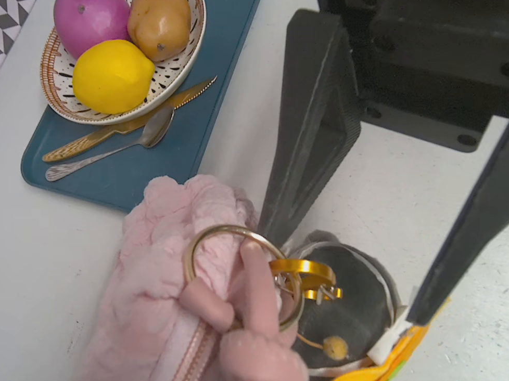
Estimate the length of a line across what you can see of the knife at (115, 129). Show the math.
Physical size ≈ 19.6 cm
Endpoints: (45, 161), (207, 88)
Size in pixels = sqrt((207 - 45)^2 + (161 - 88)^2) = 178 px
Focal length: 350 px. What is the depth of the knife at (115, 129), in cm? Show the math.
Depth = focal length * physical size / size in pixels = 350 * 19.6 / 178 = 38.5 cm
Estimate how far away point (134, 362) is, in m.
0.102
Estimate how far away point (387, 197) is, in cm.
28.8
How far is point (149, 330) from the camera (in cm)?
10.0
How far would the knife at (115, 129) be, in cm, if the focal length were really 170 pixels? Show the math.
Depth = focal length * physical size / size in pixels = 170 * 19.6 / 178 = 18.7 cm
